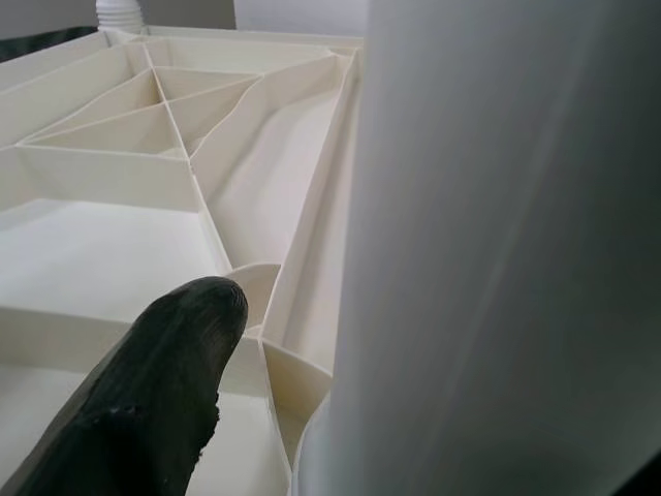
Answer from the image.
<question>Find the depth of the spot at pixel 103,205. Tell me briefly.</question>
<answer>Looks like 230mm.</answer>
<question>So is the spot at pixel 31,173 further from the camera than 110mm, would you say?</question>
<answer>Yes.</answer>
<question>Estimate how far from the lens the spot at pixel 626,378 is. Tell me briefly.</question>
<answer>62mm, roughly.</answer>
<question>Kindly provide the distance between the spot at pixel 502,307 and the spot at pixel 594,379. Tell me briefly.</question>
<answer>I'd say 19mm.</answer>
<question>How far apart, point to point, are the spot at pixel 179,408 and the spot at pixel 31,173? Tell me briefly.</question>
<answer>Straight line: 213mm.</answer>
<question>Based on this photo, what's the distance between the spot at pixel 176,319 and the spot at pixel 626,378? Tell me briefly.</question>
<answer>It's about 73mm.</answer>
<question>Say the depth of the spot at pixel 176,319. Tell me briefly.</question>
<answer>Maybe 73mm.</answer>
